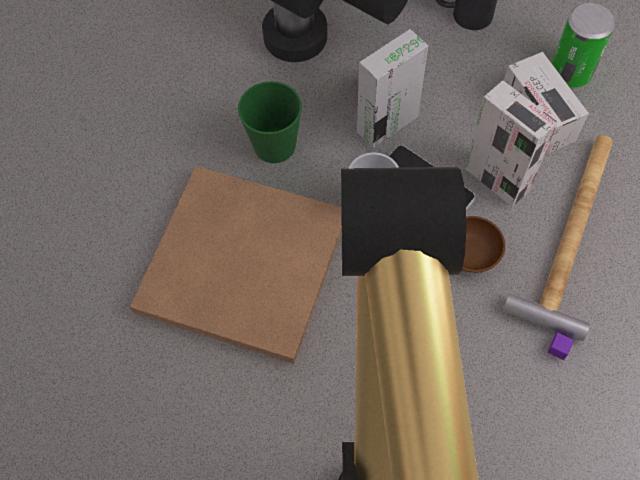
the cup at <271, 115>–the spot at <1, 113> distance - 42.4 centimetres
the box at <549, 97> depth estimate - 117.0 centimetres
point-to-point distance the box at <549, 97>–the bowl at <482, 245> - 23.5 centimetres
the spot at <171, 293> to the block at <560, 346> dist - 51.7 centimetres
